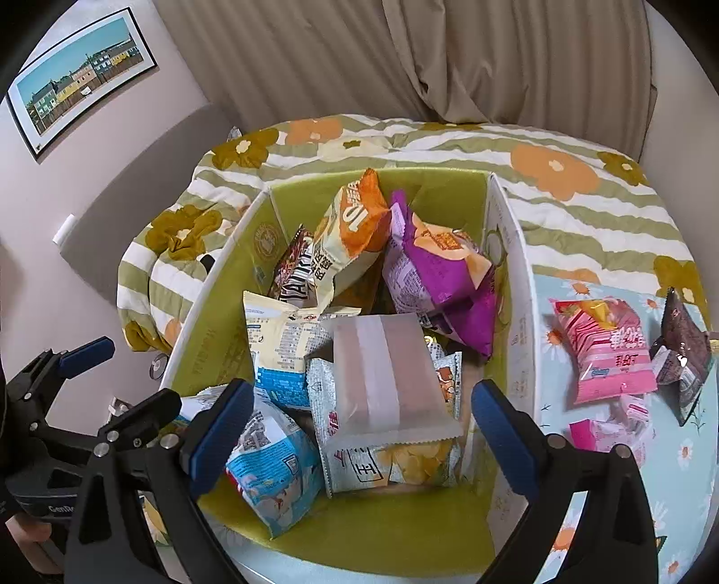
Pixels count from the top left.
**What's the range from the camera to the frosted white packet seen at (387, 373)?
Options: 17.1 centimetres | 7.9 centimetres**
17.1 centimetres

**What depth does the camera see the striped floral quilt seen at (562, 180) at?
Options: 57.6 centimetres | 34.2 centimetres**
57.6 centimetres

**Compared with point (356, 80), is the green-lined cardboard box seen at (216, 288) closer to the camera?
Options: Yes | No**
Yes

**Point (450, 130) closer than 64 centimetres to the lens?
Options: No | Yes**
No

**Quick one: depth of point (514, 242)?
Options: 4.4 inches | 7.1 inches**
7.1 inches

